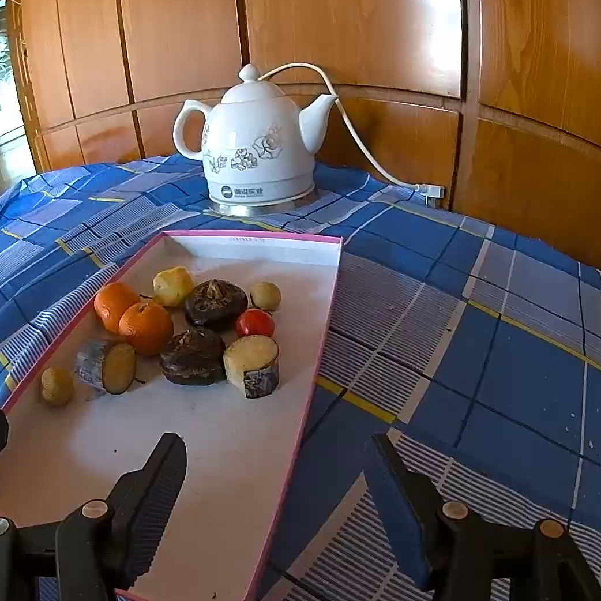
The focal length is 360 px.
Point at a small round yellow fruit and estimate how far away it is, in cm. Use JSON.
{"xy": [173, 283], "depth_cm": 27.0}
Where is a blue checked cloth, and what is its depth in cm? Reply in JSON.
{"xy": [519, 374], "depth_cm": 22.4}
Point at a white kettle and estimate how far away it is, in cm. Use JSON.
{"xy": [260, 145], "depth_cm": 37.3}
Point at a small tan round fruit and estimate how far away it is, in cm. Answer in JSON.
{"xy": [55, 379], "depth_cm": 20.7}
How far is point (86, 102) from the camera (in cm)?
78.0
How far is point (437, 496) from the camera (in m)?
0.077
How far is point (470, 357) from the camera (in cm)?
24.1
